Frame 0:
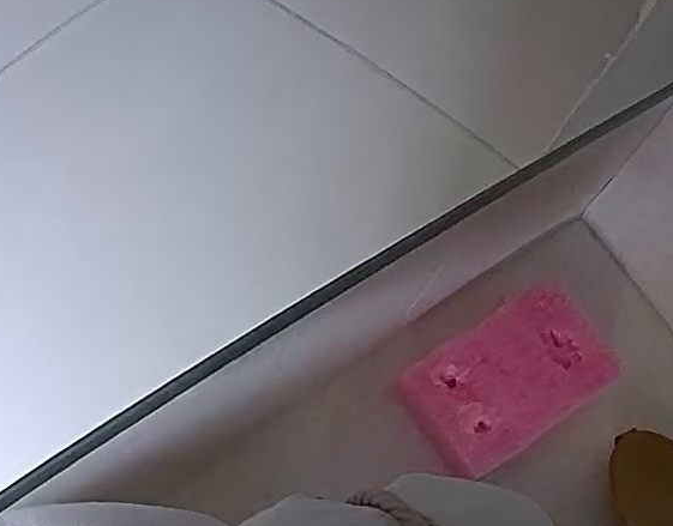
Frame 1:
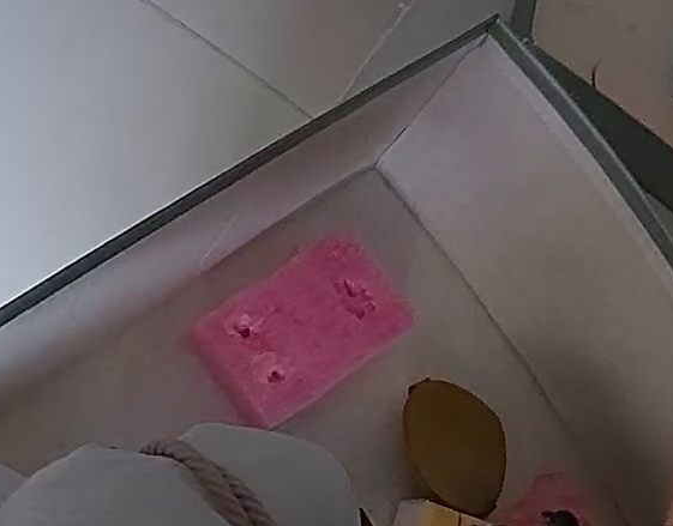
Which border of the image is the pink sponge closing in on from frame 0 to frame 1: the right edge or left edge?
Left edge.
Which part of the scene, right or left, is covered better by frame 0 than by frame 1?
Left.
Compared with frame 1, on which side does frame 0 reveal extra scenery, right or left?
Left.
